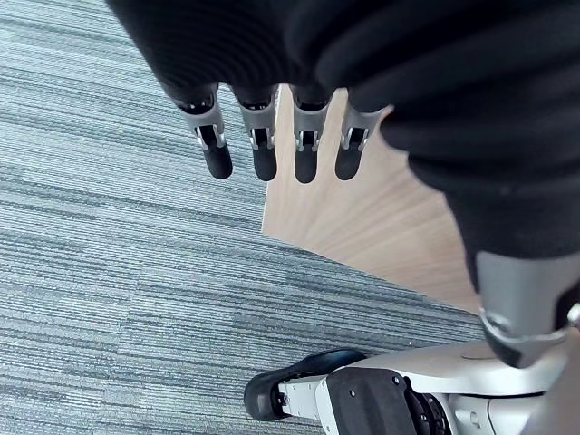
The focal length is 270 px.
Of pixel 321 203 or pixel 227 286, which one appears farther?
pixel 227 286

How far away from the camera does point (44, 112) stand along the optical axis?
0.486 meters

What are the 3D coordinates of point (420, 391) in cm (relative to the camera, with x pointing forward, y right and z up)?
(22.7, 10.0, -13.6)

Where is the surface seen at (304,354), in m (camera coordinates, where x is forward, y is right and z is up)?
(0.437, 0.009, -0.205)

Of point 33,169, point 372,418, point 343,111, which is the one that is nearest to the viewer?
point 343,111

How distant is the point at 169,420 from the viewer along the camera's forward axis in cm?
38.9

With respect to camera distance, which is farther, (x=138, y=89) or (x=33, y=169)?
(x=138, y=89)

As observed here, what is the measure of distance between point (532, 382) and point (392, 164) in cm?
15.0

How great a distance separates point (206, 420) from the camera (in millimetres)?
395

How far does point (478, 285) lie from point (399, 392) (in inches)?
8.01

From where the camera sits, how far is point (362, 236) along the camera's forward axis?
11.22 inches

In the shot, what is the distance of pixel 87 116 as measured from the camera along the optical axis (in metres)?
0.496

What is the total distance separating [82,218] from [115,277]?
0.376ft

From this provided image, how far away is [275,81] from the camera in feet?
0.228

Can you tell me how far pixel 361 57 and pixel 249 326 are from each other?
1.448 ft

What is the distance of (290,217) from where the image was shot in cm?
31.2

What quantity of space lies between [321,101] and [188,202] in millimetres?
421

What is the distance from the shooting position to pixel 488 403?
208 millimetres

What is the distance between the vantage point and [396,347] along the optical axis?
460 millimetres

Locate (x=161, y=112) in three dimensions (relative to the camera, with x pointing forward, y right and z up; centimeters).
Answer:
(52.1, -26.0, 21.3)

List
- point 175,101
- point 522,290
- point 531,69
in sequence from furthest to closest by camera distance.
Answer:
point 175,101 > point 522,290 > point 531,69

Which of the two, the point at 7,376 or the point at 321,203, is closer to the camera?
the point at 321,203

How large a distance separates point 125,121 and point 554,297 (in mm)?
615
